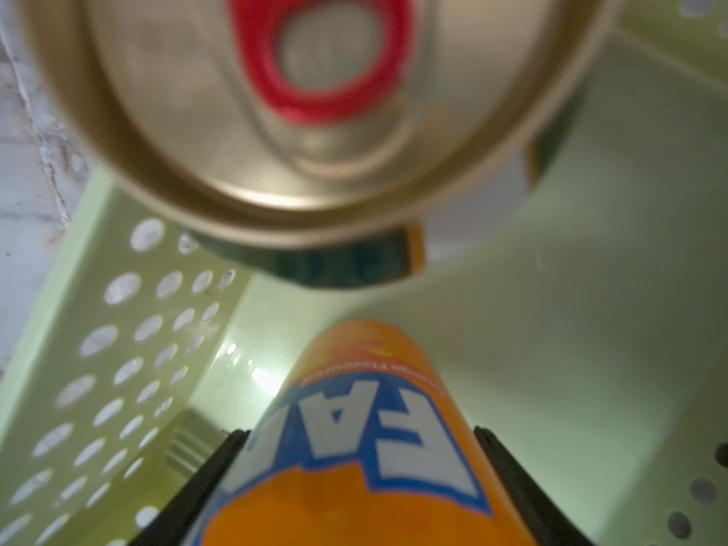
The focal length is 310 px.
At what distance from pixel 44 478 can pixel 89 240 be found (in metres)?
0.07

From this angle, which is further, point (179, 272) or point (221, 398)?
point (221, 398)

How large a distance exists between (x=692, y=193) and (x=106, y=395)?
0.738 feet

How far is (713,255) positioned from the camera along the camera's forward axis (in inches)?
4.99

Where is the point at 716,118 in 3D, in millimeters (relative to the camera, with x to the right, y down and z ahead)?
(142, -58, 124)

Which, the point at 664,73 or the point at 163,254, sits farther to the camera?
the point at 664,73

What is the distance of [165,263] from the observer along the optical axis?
8.7cm

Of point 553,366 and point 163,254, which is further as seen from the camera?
point 553,366

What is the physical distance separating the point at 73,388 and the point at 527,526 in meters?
0.11

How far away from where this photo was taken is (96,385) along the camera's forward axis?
8.6 cm

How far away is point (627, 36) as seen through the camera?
4.91 inches

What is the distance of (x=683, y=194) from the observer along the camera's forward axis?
127 millimetres

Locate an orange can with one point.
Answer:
(357, 472)

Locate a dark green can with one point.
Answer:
(310, 118)

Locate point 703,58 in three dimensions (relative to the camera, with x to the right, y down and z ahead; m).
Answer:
(0.131, -0.077, 0.119)

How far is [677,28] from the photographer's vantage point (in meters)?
0.12

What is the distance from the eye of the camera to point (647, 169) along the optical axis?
127 millimetres

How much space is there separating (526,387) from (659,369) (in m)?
0.05

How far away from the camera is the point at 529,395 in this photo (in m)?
0.14
